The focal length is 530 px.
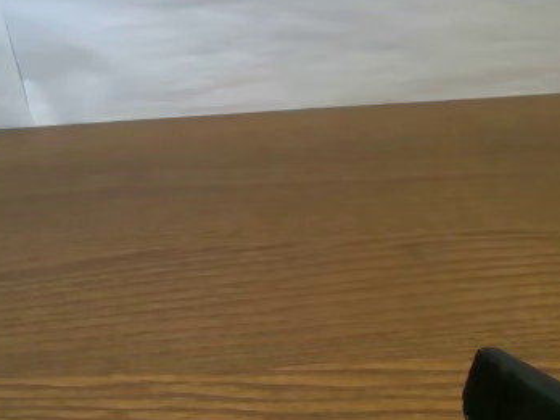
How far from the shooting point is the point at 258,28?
23.00 inches

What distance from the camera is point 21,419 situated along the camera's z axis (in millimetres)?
276

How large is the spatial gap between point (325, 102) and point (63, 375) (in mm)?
449

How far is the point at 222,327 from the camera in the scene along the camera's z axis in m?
0.341

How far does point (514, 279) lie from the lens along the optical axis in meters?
0.388

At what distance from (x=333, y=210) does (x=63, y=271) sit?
228mm

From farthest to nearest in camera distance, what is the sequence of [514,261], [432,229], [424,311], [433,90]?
[433,90] → [432,229] → [514,261] → [424,311]

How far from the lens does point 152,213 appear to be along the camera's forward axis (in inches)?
17.98

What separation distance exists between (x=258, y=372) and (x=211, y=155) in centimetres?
28.8

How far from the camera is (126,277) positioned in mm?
382

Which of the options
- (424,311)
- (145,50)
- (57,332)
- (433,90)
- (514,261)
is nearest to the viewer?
(57,332)

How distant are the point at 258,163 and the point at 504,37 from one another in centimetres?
32.0

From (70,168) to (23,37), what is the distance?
0.168 m

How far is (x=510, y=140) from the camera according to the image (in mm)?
570

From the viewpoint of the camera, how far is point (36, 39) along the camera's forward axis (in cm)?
56.1

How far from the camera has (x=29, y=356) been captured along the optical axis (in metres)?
0.315

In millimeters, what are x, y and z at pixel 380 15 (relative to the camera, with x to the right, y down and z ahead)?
(107, -211, 592)

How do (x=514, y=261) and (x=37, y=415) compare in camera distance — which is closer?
(x=37, y=415)

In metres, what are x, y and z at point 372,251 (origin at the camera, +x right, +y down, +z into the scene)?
(0.068, 0.032, 0.412)

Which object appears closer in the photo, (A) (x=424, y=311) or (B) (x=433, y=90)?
(A) (x=424, y=311)

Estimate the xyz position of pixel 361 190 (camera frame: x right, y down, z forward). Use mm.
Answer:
(71, -17, 488)

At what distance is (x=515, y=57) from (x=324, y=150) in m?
0.262
